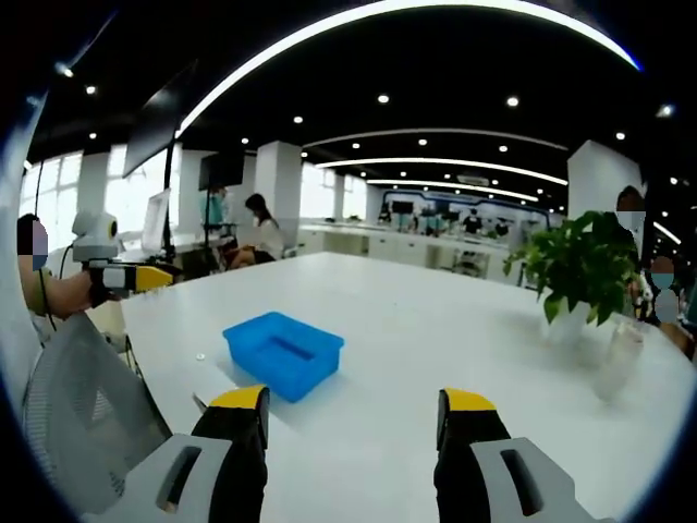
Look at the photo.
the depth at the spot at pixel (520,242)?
Maybe 2551 millimetres.
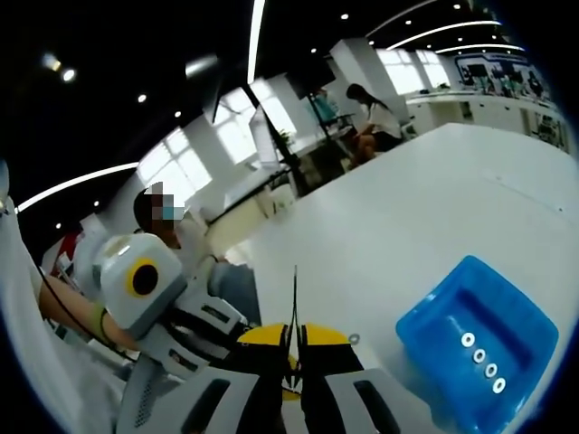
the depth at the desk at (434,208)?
Maybe 296 millimetres.
